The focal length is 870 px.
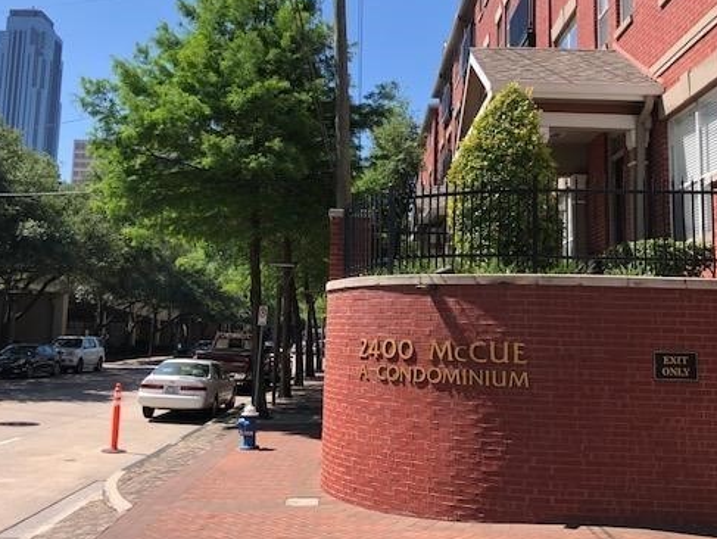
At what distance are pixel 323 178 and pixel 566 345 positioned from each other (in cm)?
1105

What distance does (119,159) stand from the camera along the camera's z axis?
1719cm

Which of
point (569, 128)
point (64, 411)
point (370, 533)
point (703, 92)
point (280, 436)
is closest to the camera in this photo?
point (370, 533)

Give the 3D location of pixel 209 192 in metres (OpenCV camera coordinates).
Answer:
(-3.00, -1.56, 17.37)

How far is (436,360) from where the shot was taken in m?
8.66

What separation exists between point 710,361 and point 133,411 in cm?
1655

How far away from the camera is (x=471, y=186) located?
390 inches

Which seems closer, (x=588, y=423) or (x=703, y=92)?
(x=588, y=423)

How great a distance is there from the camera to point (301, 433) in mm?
16500

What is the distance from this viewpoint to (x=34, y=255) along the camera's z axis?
103ft

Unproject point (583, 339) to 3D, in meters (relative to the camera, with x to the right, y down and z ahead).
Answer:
(2.14, 0.66, 8.30)

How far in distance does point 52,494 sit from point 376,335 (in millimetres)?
4677

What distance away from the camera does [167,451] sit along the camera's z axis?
46.3ft

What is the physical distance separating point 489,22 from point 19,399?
17.8 meters

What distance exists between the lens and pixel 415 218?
9858 mm

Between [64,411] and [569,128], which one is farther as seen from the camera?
[64,411]

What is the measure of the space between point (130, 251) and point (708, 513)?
141 feet

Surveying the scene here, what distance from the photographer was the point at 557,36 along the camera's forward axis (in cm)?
1833

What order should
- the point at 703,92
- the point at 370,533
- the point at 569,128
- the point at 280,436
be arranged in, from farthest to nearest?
the point at 280,436
the point at 569,128
the point at 703,92
the point at 370,533

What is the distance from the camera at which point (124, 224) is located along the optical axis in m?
22.0

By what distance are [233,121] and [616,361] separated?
10.7 metres

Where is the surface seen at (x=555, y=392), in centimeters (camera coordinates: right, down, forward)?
(187, 116, 828)

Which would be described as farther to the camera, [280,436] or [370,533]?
[280,436]
